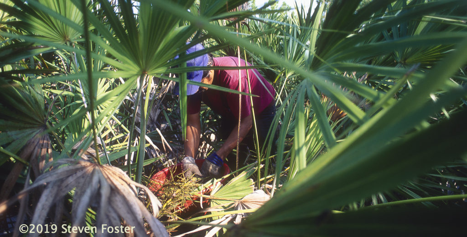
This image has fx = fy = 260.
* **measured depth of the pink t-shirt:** 146 centimeters.
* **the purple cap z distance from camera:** 124 centimeters.
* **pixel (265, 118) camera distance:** 178 centimeters.
